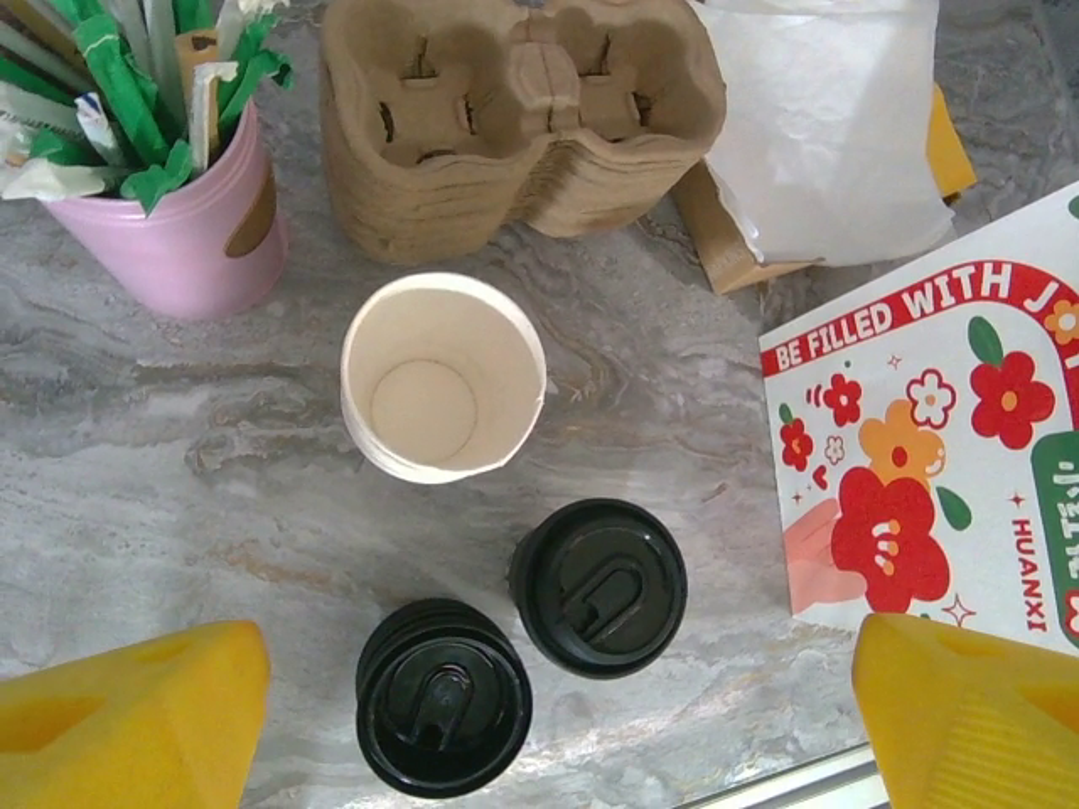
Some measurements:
Prompt: Packing a shelf left to right in the order shown in the photo, does the brown pulp cup carrier go in after or before the pink cup?
Response: after

Prompt: To push the pink cup off the nearer of the photo's left and right edges, which side of it do I poke, left or right?
Response: right

Prompt: If you crop this photo a little at a time from the bottom edge, which of the black lid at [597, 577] or the brown pulp cup carrier gets cut off first?
Response: the black lid

